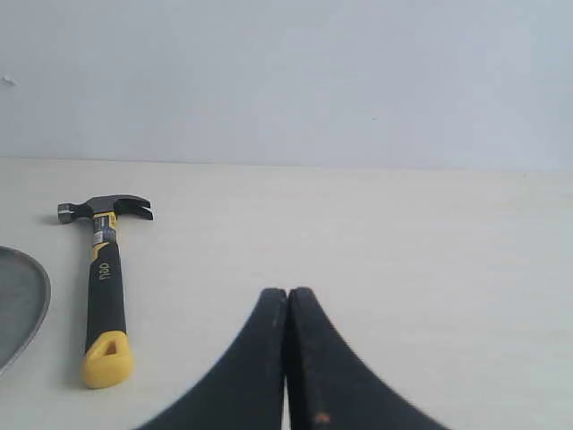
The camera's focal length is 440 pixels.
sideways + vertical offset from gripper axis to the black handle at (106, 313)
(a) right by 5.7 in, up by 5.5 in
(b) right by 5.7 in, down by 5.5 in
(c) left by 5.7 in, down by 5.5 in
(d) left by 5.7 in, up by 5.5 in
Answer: (c)
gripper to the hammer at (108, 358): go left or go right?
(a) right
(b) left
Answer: (b)
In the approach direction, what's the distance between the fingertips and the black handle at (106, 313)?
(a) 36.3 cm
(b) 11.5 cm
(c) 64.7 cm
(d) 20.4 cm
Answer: (d)
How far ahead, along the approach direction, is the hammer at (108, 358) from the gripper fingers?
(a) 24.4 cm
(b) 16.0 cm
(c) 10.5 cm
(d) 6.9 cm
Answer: (b)
